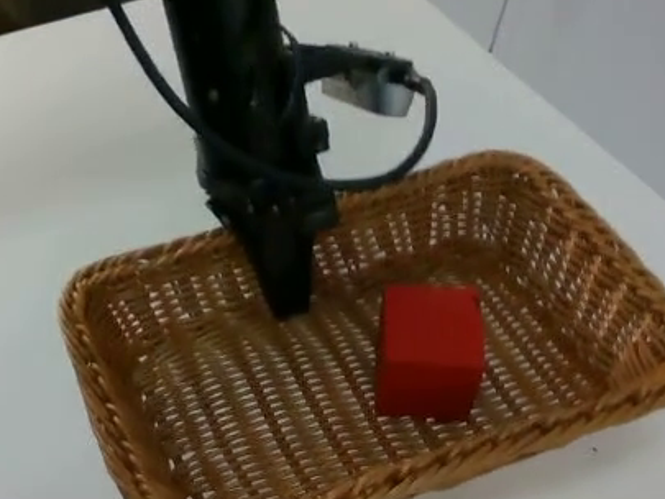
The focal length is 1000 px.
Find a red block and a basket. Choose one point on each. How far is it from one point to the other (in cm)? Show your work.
Red block: at (432, 334), depth ≈ 58.7 cm
Basket: at (238, 429), depth ≈ 61.0 cm
Offset across the image ≈ 12.7 cm
Depth offset = 61.0 - 58.7 = 2.3 cm
Distance = sqrt(offset across the image^2 + depth offset^2) = sqrt(12.7^2 + 2.3^2) = 12.9 cm
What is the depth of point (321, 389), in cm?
63.0
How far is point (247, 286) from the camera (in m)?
0.66
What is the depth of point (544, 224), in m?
0.66
